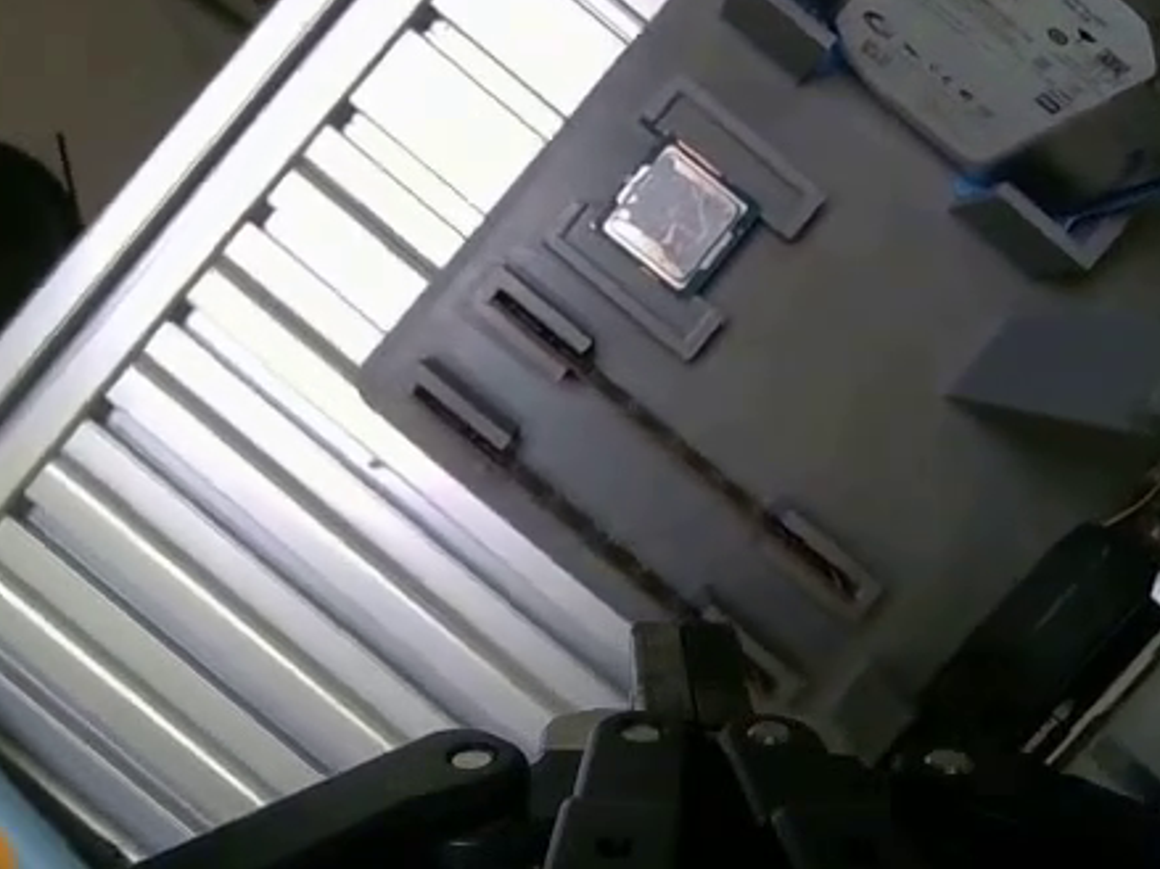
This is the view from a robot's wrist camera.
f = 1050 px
(1) Any idea how wide the square silver CPU chip at (675, 217) is? Use centimeters. Roughly is fine. Digits only.
Solution: 4
